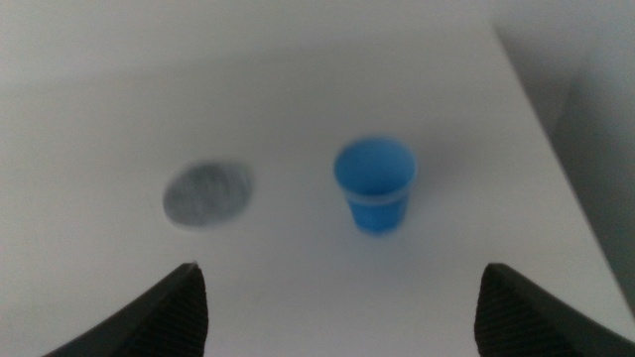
1. From where the camera stands, is the cup near <375, 183> or the mat near <207, 192> closer?
the cup
2. Hey, how wide's the mat near <207, 192>?
~0.096 m
3. How wide is the cup near <375, 183> where the fingers would close on it?
~0.064 m
